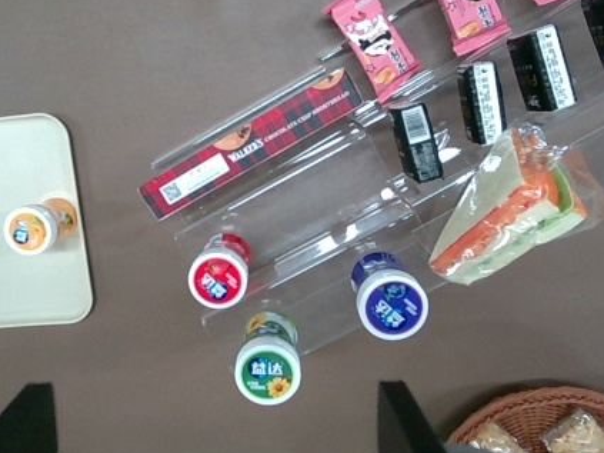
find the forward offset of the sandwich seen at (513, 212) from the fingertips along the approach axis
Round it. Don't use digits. Ten inches.
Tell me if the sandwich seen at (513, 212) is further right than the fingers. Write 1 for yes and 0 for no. 1
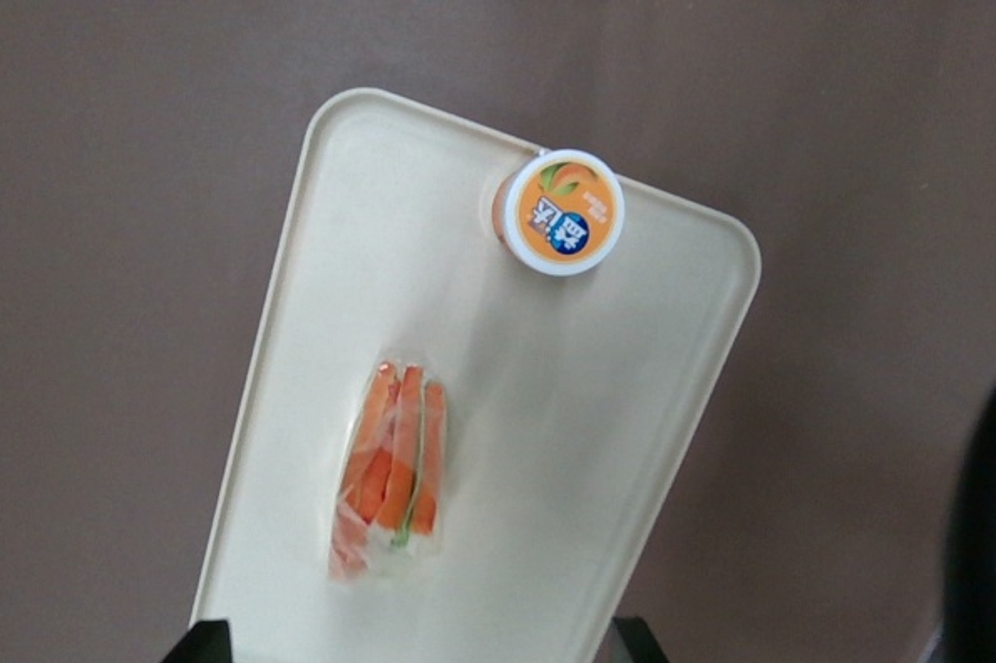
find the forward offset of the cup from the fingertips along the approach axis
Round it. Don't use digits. Six inches.
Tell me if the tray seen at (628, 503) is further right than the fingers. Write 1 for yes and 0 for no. 1
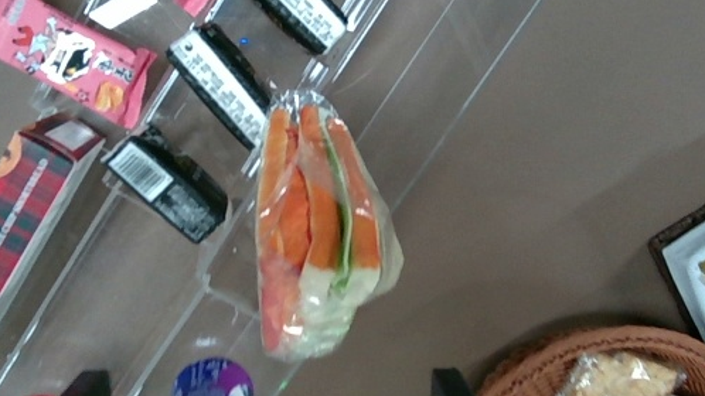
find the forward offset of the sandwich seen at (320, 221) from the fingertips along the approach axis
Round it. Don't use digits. Three inches.
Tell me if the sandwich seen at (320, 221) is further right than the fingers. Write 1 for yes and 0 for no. 1
